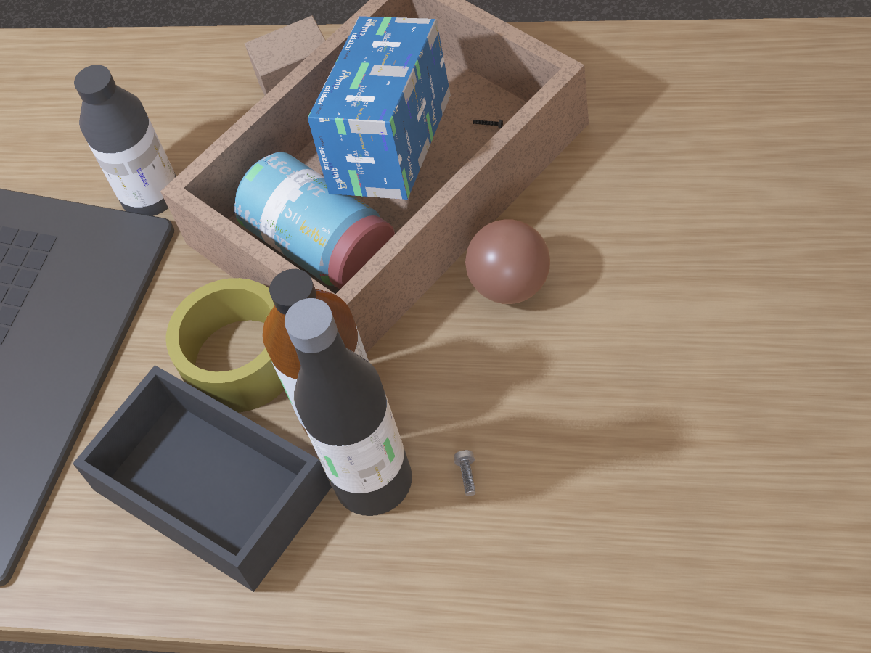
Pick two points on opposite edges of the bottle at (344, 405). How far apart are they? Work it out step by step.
Actual size ≈ 5.8 cm
Opposite edges: (302, 422), (383, 390)
Apparent size = √((383 - 302)² + (422 - 390)²) = 87 px
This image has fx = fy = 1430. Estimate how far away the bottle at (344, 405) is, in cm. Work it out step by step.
Distance from the camera = focal length · actual size / apparent size = 1430 · 5.8 / 87 = 95.3 cm
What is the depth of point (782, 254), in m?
1.14
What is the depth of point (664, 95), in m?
1.24
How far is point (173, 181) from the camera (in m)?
1.17
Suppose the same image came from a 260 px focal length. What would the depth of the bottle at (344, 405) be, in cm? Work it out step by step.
Distance from the camera = focal length · actual size / apparent size = 260 · 5.8 / 87 = 17.3 cm
